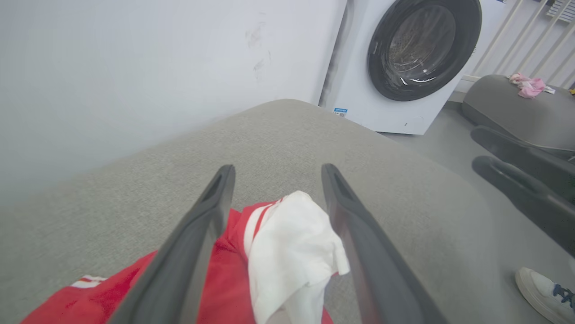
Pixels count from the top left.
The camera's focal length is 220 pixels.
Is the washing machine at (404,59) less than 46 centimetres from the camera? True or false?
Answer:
False
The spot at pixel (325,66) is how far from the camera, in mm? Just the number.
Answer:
1027
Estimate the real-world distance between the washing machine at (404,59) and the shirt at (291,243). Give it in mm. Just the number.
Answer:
1166
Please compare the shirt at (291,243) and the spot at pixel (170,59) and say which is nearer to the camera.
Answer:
shirt at (291,243)
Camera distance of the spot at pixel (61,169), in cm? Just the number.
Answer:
39.2
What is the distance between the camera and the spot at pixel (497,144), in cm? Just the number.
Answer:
14.6
